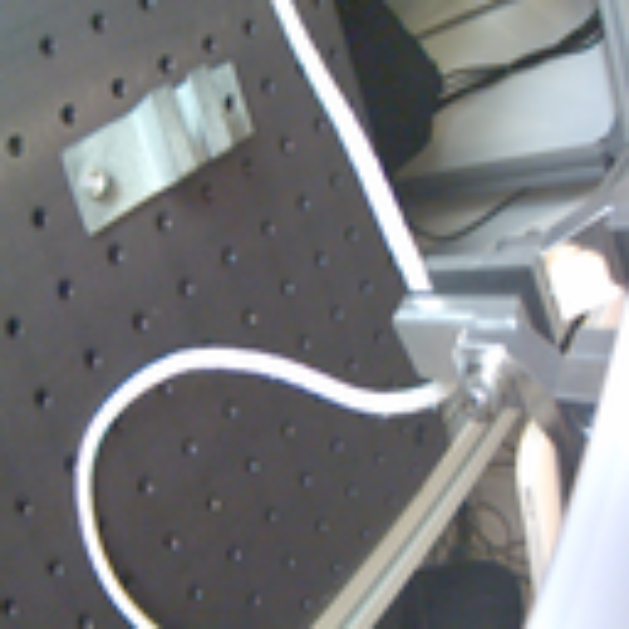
For the log: distance between the surface at [194, 400] and the surface at [140, 90]? [cm] A rough figure will do. Digits only.

11

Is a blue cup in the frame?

no

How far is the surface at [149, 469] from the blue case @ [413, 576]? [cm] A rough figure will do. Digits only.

can't see any blue case

Locate a silver clip and estimate the distance from the camera (cm).

[149, 149], 22 cm

